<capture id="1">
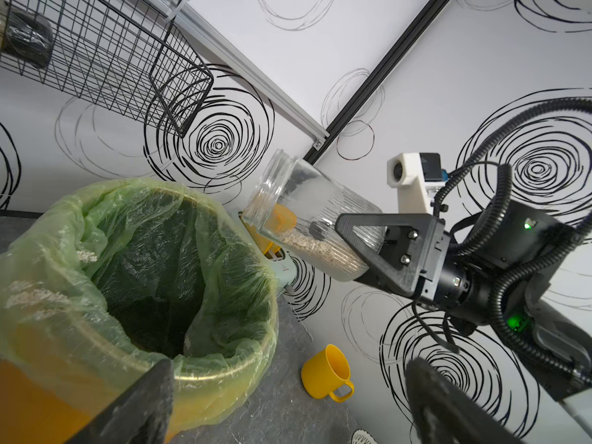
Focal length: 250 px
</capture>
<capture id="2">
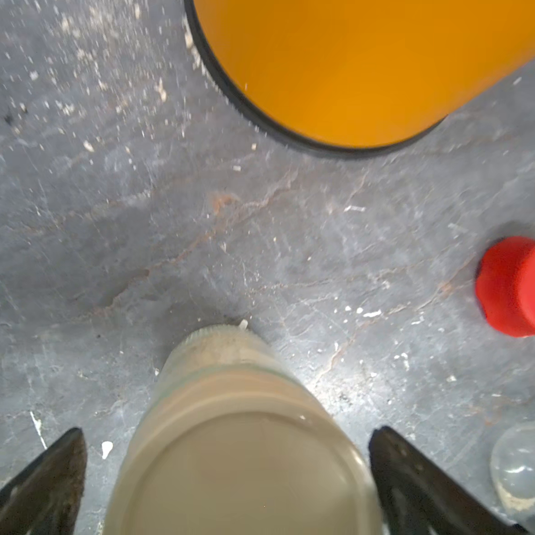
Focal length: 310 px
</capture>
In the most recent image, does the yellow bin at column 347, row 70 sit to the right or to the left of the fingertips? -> right
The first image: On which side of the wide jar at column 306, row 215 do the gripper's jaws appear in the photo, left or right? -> left
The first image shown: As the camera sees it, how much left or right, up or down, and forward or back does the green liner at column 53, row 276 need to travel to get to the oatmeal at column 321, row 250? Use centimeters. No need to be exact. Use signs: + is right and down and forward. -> 18, -1, 6
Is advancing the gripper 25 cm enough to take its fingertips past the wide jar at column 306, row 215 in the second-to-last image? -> Yes
